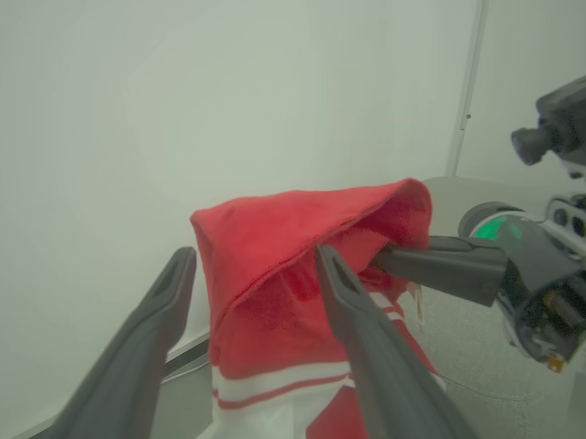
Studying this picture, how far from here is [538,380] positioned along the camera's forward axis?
37.1 centimetres

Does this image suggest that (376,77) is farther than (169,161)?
Yes

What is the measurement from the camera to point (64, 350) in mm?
533

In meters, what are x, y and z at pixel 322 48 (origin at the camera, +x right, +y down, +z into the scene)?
(0.077, -0.447, 0.794)

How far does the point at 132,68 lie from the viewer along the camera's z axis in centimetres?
49.2

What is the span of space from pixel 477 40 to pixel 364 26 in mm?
560

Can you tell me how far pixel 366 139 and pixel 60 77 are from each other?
935 millimetres

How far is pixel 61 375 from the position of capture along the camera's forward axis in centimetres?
54.0

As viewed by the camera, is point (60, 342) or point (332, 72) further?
point (332, 72)

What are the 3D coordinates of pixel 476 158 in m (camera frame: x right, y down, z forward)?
(0.664, -0.220, 1.139)

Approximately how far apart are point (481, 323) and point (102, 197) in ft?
2.15

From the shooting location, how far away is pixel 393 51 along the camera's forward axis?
99.4 centimetres

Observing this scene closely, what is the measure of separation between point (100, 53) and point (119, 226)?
30.5cm

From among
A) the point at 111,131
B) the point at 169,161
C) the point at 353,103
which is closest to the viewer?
the point at 111,131

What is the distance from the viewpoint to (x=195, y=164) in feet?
2.10

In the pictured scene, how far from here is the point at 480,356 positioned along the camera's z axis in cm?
39.1

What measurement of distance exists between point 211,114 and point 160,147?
13.6cm

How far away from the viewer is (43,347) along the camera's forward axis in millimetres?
501

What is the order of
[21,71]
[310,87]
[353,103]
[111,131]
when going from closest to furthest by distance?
[21,71]
[111,131]
[310,87]
[353,103]

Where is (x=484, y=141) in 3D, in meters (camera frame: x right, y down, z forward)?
(0.669, -0.273, 1.103)

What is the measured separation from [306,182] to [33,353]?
78.9cm

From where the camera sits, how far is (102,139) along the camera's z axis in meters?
0.49

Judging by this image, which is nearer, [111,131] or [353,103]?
[111,131]
